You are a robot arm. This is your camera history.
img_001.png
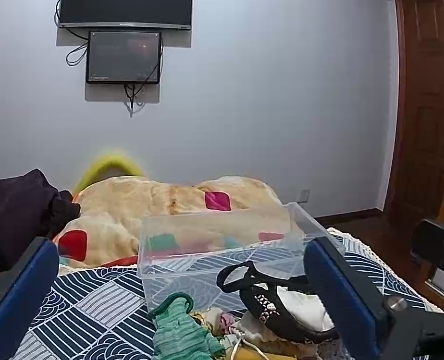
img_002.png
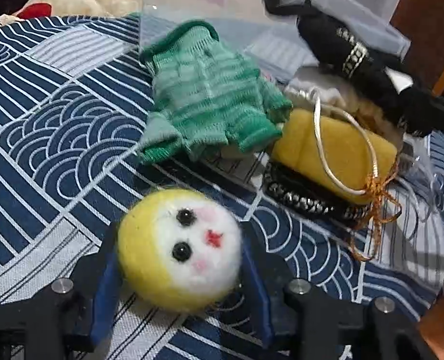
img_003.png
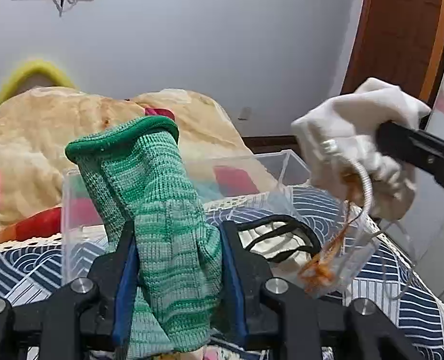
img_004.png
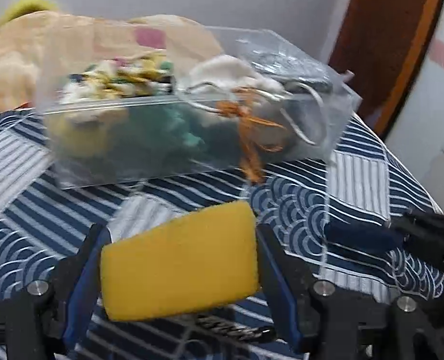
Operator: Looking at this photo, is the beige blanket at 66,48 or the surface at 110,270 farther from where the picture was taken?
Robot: the beige blanket at 66,48
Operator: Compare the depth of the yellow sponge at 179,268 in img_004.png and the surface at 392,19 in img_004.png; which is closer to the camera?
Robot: the yellow sponge at 179,268 in img_004.png
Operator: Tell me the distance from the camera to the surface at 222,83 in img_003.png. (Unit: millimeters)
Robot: 1700 millimeters
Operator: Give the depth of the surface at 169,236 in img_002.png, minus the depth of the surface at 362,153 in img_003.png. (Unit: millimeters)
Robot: -53 millimeters
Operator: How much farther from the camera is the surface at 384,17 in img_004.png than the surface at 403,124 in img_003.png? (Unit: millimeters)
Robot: 1451 millimeters
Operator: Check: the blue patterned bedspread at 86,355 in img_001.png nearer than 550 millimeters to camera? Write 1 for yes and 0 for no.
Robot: 1
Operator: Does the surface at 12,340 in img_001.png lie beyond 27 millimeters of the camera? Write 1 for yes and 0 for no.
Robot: 1
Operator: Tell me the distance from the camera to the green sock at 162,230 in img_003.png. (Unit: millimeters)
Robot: 103 millimeters
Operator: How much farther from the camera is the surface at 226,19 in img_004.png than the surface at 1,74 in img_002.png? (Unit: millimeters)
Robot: 1428 millimeters
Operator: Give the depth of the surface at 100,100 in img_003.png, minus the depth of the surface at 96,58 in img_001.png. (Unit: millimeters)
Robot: -630 millimeters
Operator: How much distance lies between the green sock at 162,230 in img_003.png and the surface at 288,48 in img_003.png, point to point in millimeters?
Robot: 1959 millimeters
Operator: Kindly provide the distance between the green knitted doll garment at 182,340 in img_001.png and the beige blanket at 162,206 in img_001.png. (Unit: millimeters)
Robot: 630 millimeters
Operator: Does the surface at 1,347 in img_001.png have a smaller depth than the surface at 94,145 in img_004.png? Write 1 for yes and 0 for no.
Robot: 1
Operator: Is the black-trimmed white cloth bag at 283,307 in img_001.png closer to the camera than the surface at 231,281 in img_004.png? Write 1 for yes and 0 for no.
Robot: 0
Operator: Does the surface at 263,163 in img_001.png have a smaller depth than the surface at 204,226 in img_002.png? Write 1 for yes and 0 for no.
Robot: 0
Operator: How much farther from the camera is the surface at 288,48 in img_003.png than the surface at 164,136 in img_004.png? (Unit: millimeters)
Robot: 1600 millimeters
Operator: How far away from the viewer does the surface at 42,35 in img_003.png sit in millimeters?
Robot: 1045 millimeters
